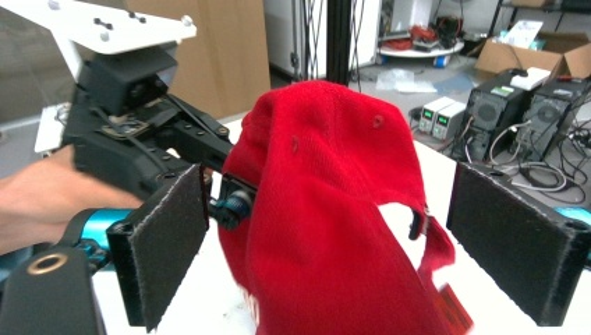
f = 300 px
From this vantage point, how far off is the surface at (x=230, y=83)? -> It's about 1.9 meters away.
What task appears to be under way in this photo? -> Someone seems to be handling a piece of red fabric with grippers above a white table.
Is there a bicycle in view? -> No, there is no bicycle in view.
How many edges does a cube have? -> A cube has twelve edges.
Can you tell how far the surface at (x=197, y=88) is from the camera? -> The depth is 1.9 meters.
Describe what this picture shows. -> A piece of red fabric is held up over a white surface between dark gripper jaws, with a blurred hand and a black device at the left and boxes, cables and electronic equipment in the background.
